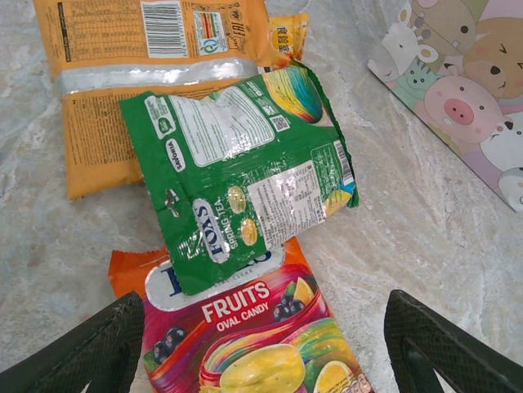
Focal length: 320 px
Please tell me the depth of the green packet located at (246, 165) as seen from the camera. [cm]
Close to 21.4 cm.
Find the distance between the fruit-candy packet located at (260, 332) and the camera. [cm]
Approximately 19.8 cm.
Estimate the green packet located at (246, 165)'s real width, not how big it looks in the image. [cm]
It's about 15.4 cm across.
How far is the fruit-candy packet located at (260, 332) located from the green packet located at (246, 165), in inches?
Best guess: 4.2 in.
